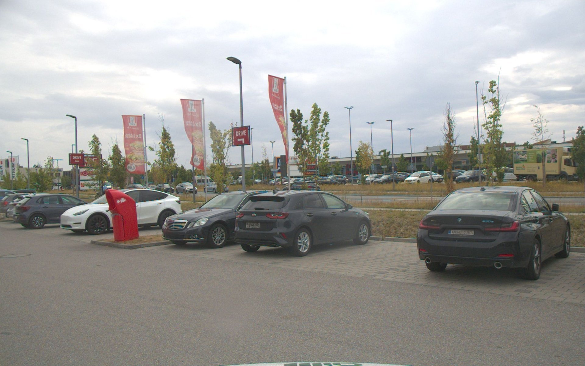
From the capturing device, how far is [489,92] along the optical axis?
16759mm

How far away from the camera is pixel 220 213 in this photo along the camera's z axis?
13317 mm

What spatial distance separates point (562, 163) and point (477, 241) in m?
47.0

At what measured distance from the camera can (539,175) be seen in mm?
51045

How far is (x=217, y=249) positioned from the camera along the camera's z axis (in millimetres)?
13115

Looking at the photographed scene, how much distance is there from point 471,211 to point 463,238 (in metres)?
0.46

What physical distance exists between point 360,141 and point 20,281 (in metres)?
49.4

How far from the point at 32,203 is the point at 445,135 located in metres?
20.4

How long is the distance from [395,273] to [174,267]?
4.49 metres

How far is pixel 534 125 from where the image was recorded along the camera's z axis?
141 ft

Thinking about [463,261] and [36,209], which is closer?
[463,261]

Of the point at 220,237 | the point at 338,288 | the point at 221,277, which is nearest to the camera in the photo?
the point at 338,288

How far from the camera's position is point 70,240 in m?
16.5

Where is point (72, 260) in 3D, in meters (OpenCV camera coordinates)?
(-5.32, 1.80, 11.61)

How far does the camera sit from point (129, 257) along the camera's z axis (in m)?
11.9

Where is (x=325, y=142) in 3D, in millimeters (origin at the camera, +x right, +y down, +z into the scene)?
(1166, -1475, 20333)

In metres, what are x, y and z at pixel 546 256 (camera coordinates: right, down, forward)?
(4.28, 1.25, 8.46)

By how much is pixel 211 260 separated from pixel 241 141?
7.52m

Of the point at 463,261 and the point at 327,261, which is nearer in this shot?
the point at 463,261

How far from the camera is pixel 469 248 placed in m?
7.58

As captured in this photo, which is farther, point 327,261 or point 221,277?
point 327,261

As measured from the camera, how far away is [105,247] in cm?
1408

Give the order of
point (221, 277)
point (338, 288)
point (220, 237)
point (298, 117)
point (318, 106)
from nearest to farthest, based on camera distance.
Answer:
point (338, 288), point (221, 277), point (220, 237), point (318, 106), point (298, 117)
